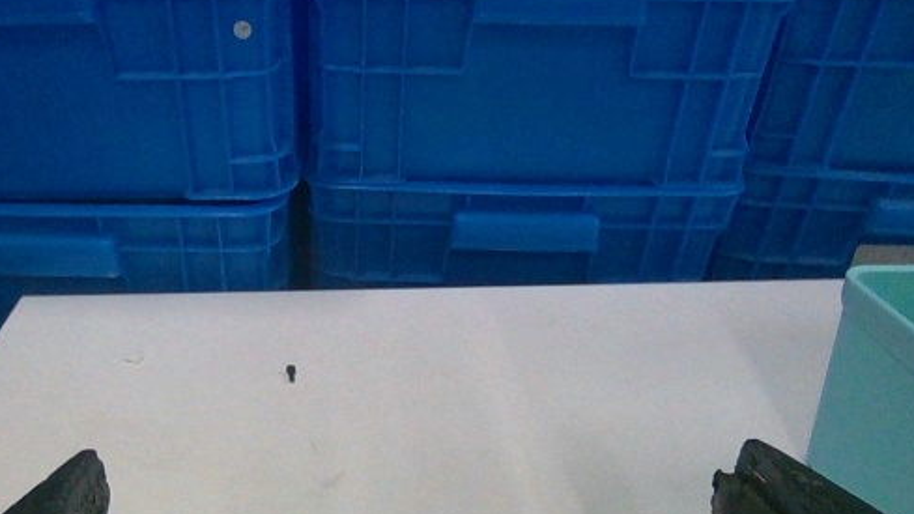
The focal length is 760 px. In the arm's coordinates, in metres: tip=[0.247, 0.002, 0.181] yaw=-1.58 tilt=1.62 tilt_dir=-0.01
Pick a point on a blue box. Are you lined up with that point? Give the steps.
Blue box: at (881, 384)
Spot straight below the gripper: below the picture
Error right in the picture ≈ 0.192 m
Error up in the picture ≈ 0.164 m
Picture right, in the arm's axes = (cos(yaw), sin(yaw)) = (cos(-1.58), sin(-1.58)) = (-0.009, -1.000)
Picture up, in the arm's axes = (-sin(yaw), cos(yaw)) = (1.000, -0.009)
Move = error right * picture right + error up * picture up = 0.192 * (-0.009, -1.000) + 0.164 * (1.000, -0.009) = (0.162, -0.193) m
New position = tip + move = (0.247, 0.002) + (0.162, -0.193) = (0.409, -0.191) m
Distance to move = sqrt(0.162^2 + (-0.193)^2) = 0.252 m
Lined up (within 0.02 m)? 0.252 >= 0.02, so no
